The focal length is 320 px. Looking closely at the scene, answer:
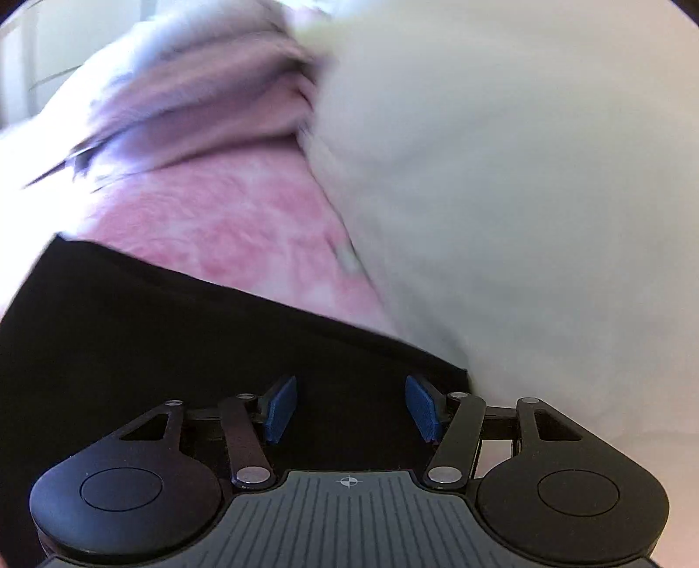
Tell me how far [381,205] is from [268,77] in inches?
14.68

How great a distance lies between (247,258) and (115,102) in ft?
1.432

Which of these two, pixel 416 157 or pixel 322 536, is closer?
pixel 322 536

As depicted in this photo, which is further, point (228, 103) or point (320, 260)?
point (228, 103)

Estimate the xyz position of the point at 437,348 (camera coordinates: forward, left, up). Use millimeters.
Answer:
(204, -61, -27)

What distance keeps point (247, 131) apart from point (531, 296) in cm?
51.9

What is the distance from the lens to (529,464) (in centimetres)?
5.6

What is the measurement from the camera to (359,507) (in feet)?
0.163

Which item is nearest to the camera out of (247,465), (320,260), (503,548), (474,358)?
(503,548)

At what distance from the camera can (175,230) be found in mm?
359

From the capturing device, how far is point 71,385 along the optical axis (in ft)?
0.510

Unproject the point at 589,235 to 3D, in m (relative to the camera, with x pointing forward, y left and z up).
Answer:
(0.114, -0.112, 0.032)

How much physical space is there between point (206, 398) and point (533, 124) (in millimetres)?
237

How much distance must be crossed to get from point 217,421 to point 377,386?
0.103m

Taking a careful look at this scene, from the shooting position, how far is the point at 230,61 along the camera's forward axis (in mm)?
392

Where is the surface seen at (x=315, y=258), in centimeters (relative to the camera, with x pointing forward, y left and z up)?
(33.2, 2.8, 4.9)

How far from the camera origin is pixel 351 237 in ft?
1.103

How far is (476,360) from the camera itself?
6.81 inches

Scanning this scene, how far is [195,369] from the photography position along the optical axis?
6.98 inches

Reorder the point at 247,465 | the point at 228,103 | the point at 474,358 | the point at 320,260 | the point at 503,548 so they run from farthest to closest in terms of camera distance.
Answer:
the point at 228,103, the point at 320,260, the point at 474,358, the point at 247,465, the point at 503,548

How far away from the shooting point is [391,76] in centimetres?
27.1

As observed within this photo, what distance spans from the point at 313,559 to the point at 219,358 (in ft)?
0.530

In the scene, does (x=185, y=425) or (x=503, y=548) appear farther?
(x=185, y=425)
